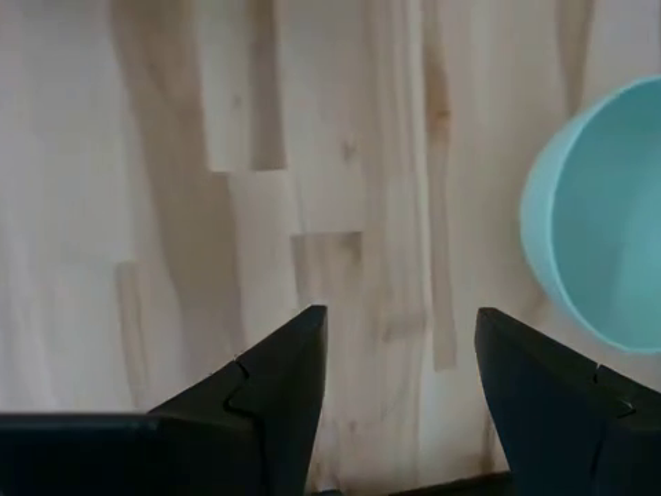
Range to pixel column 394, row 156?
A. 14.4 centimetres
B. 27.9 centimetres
B. 27.9 centimetres
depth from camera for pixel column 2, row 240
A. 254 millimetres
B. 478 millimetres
A. 254 millimetres
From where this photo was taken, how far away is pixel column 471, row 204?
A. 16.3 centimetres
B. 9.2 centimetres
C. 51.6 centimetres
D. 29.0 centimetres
D. 29.0 centimetres
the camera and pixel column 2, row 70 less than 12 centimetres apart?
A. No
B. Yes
A. No
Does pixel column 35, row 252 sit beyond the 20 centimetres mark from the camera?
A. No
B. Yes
B. Yes
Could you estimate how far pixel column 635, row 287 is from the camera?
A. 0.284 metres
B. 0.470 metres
A. 0.284 metres
